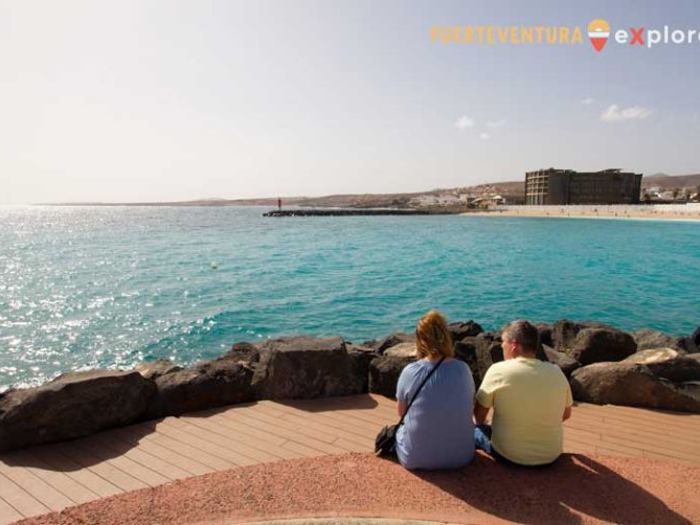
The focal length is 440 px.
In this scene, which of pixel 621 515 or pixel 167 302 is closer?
pixel 621 515

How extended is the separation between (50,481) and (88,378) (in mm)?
1192

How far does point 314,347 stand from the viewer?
582cm

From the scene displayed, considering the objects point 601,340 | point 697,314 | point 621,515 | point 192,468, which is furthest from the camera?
point 697,314

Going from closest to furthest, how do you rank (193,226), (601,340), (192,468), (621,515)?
1. (621,515)
2. (192,468)
3. (601,340)
4. (193,226)

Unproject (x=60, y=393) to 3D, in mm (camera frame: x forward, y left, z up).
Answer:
(4481, 3011, -1365)

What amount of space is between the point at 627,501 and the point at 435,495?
1.46 meters

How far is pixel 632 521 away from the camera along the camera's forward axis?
3.17 meters

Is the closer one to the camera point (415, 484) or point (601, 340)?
point (415, 484)

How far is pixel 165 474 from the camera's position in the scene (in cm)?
389

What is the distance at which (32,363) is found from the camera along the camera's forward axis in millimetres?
11745

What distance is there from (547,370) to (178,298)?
1822 cm

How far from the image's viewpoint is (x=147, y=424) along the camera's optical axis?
492 centimetres

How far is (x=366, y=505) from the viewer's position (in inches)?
128

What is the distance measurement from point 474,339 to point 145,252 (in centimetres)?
3625

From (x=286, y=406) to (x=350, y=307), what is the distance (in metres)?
12.3

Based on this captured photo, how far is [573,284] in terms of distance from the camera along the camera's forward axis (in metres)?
22.7

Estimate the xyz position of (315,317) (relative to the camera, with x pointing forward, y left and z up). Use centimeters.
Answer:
(1629, 130, -205)

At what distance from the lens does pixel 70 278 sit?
2465cm

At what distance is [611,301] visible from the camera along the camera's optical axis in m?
18.9

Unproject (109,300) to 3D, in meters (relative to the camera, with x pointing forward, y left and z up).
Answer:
(19.04, 10.60, -1.69)

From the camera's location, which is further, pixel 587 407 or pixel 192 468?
pixel 587 407

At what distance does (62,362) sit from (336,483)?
11.5m
